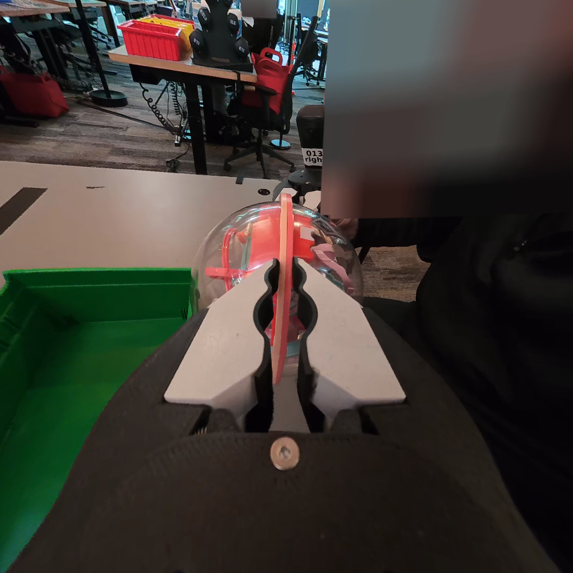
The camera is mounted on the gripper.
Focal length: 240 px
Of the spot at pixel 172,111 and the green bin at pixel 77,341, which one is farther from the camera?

the spot at pixel 172,111

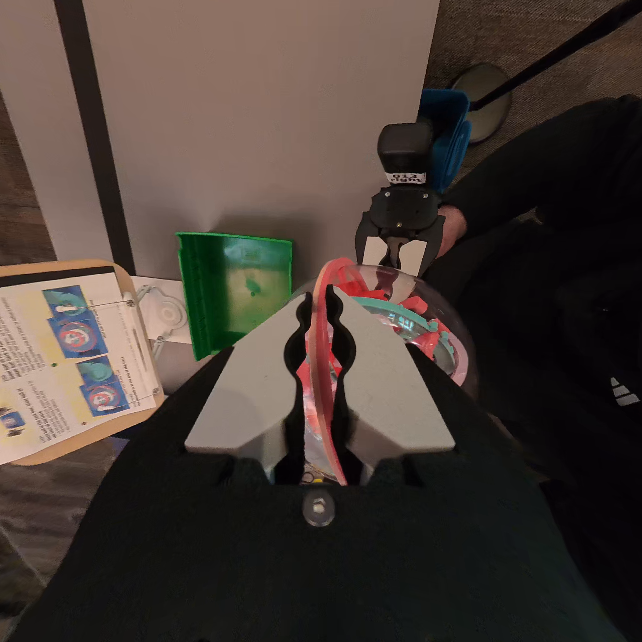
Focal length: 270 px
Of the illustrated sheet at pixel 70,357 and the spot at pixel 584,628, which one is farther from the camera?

the illustrated sheet at pixel 70,357

